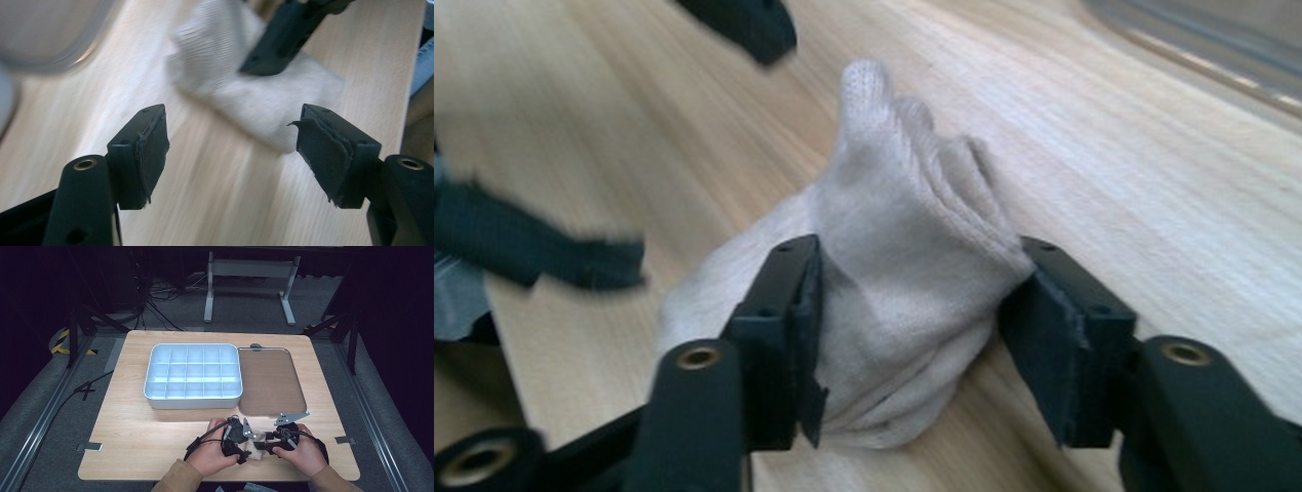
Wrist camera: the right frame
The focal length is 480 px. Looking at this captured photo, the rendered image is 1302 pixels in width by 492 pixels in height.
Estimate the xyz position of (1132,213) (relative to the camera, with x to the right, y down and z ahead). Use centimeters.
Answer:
(6.2, -0.8, 11.0)

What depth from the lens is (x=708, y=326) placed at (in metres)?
0.096

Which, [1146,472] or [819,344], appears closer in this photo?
[1146,472]

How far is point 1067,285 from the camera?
73 mm

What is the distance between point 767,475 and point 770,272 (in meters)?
0.060

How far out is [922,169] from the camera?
82 mm

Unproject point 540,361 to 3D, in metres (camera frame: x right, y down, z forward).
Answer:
(-0.102, 0.036, 0.147)

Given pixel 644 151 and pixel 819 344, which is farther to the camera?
pixel 644 151

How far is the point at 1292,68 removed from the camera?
109 millimetres

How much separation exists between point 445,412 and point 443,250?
0.468 ft

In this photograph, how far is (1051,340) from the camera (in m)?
0.073

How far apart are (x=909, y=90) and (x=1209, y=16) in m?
0.079

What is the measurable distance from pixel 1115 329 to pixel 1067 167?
0.065 metres

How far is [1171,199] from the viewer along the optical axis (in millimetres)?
108

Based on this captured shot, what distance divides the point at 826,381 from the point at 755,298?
0.075 ft

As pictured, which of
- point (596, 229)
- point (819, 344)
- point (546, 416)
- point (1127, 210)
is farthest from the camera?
point (596, 229)

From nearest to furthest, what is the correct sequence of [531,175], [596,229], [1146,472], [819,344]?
[1146,472]
[819,344]
[596,229]
[531,175]

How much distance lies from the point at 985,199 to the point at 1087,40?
0.077m

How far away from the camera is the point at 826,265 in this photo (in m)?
0.089

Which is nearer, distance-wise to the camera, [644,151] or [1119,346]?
[1119,346]

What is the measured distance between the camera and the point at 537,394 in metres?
0.142

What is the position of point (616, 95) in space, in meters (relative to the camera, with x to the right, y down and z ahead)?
(-0.100, -0.060, 0.188)

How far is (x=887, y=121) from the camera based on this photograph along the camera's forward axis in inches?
3.13
